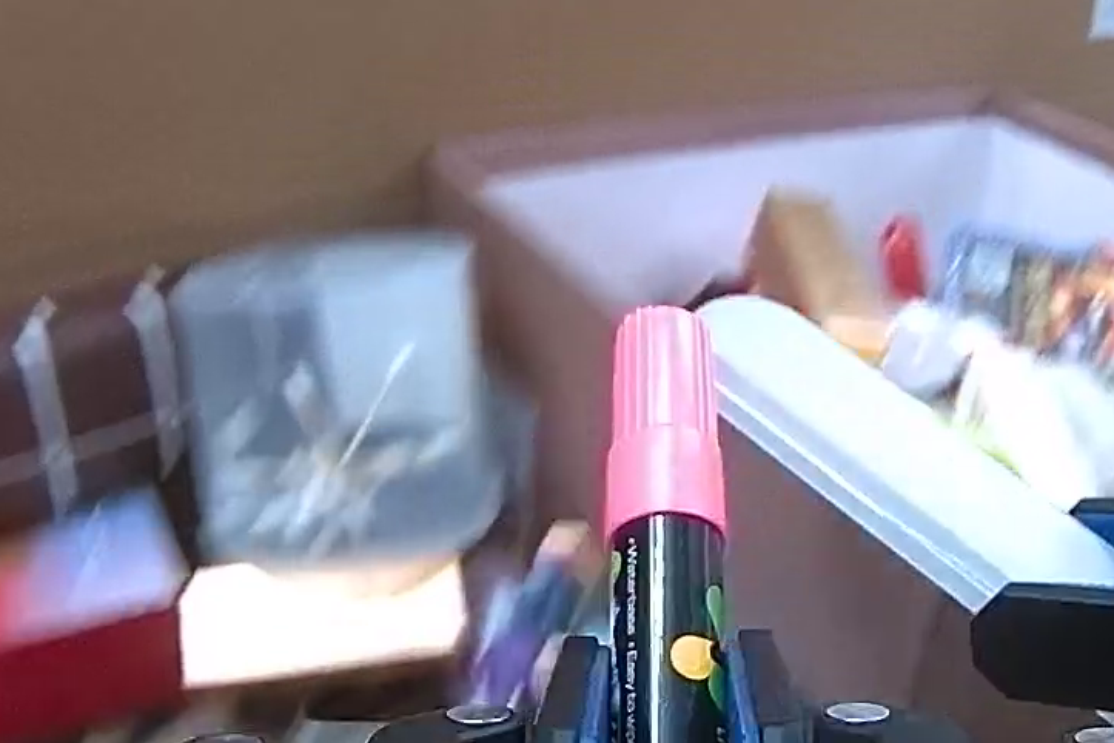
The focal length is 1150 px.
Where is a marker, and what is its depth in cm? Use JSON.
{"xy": [667, 466], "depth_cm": 16.7}
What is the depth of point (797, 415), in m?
0.20
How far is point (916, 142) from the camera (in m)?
0.54
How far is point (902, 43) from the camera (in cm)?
51.6
